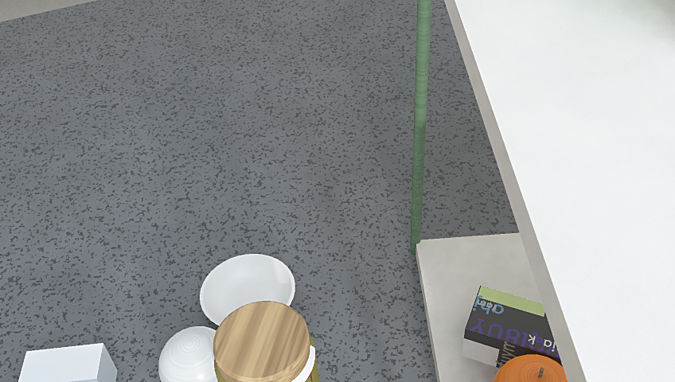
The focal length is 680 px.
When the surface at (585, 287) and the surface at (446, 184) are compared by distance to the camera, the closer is the surface at (585, 287).
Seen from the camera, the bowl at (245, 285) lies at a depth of 0.62 m.
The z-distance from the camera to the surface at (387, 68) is 0.87 m.
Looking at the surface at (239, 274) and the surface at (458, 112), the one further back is the surface at (458, 112).
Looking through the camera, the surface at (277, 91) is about 0.84 m away.
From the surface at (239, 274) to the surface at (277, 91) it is 0.29 m.
